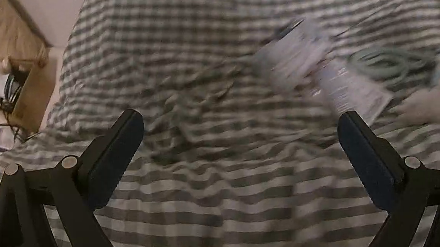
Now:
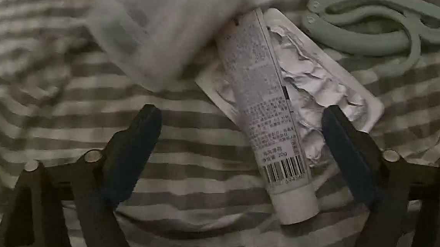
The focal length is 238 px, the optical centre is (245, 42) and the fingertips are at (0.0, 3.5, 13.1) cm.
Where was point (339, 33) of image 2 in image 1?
[366, 68]
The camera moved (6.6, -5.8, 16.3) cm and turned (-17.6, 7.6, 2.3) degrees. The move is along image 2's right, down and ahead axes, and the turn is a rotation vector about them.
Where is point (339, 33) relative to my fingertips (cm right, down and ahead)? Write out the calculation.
Same point in image 1: (366, 68)
Lens distortion: too large to triangulate
Depth ≈ 14.3 cm
Right of the camera ≈ 6.0 cm
Down from the camera ≈ -0.6 cm
From the fingertips = (right, down, depth) - fingertips = (6.0, -0.6, 14.3) - (0.0, 3.5, 13.1) = (6.0, -4.1, 1.2) cm
Is that point where the fingertips would close? no
